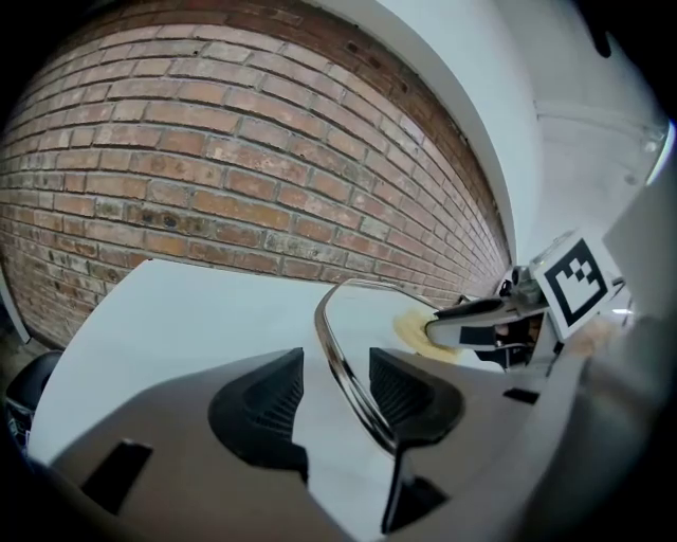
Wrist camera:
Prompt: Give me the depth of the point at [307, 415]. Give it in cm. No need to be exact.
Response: About 12 centimetres

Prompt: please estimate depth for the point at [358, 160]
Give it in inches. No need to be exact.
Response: About 15 inches

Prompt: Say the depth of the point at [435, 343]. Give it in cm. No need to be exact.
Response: About 17 centimetres

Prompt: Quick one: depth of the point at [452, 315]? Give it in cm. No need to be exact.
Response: About 18 centimetres

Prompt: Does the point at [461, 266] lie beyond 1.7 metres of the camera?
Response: No

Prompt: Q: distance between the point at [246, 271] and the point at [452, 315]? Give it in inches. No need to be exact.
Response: About 18 inches

